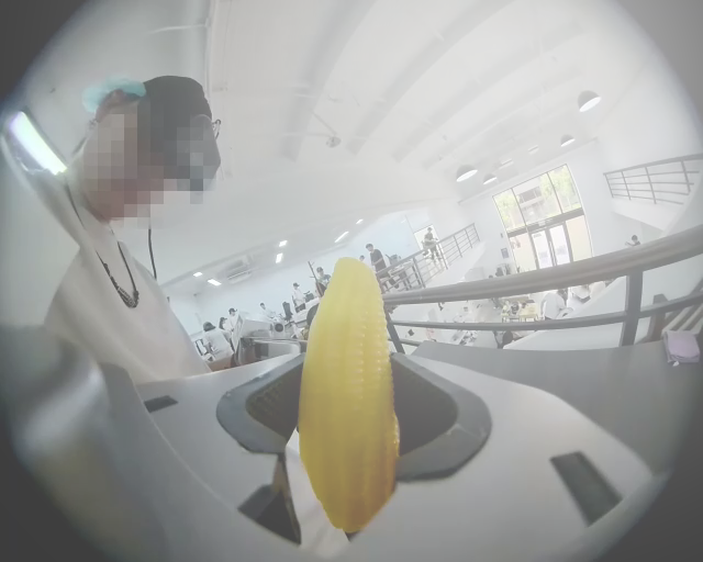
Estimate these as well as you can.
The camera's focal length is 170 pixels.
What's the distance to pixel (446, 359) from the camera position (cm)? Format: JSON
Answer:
{"result_cm": 62.7}
